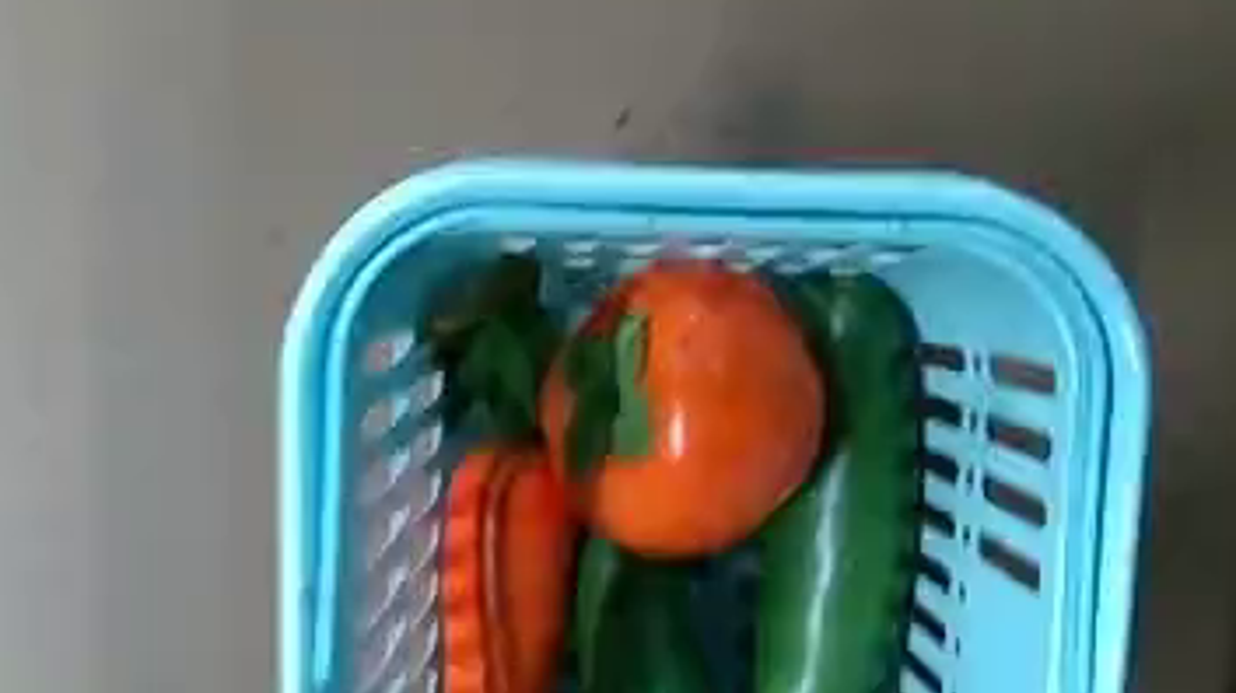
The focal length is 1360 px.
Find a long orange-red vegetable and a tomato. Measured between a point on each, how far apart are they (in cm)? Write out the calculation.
Long orange-red vegetable: at (498, 638), depth: about 42.8 cm
Tomato: at (691, 407), depth: about 37.6 cm
Offset across the image: about 9.1 cm
Depth offset = 42.8 - 37.6 = 5.2 cm
Total distance = sqrt(offset across the image^2 + depth offset^2) = sqrt(9.1^2 + 5.2^2) = 10.5 cm
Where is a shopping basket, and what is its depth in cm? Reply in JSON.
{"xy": [1069, 638], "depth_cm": 32.7}
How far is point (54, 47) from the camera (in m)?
0.442
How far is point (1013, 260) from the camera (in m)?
0.317
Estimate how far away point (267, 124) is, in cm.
44.6
